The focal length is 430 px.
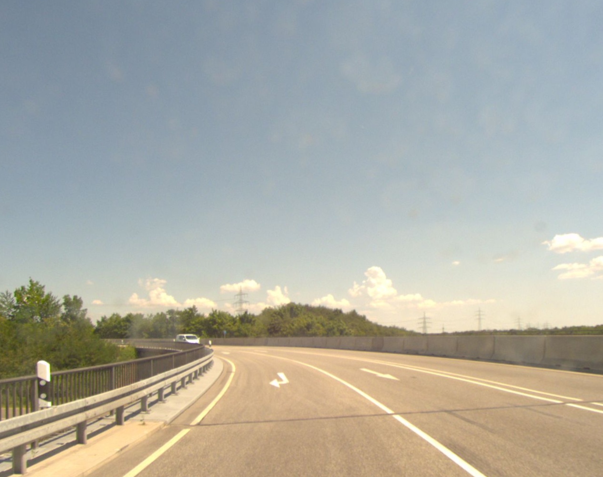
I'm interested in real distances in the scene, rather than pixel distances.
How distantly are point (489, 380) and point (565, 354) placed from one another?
13.5 feet

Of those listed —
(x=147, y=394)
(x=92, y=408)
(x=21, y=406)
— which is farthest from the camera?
(x=147, y=394)

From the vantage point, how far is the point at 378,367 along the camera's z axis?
18944 millimetres

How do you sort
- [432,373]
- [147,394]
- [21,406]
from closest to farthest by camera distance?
[21,406] < [147,394] < [432,373]

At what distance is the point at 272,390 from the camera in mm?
13039

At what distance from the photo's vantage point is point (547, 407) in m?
8.13

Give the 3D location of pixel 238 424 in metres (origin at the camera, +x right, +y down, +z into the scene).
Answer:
(-1.23, 3.60, 8.00)

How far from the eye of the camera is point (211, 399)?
37.7ft

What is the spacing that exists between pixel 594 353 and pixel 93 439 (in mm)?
14707

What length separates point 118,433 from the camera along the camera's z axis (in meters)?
6.95

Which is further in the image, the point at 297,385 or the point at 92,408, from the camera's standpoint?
the point at 297,385

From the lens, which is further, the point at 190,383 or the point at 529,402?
the point at 190,383

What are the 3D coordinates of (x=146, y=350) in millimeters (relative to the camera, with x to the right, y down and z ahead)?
(-23403, 16740, 64450)

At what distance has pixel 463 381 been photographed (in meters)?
12.7

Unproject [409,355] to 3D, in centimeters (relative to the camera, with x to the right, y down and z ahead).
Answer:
(725, 758, 2753)

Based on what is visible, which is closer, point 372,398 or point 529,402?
point 529,402

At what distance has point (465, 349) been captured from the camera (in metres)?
21.8

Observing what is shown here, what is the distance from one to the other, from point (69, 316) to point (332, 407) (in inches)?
2564

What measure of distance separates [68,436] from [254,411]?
15.5 feet

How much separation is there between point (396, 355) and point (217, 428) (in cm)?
2234

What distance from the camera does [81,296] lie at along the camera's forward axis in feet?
216

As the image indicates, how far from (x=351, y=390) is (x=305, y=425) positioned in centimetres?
480

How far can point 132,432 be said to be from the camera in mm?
7158
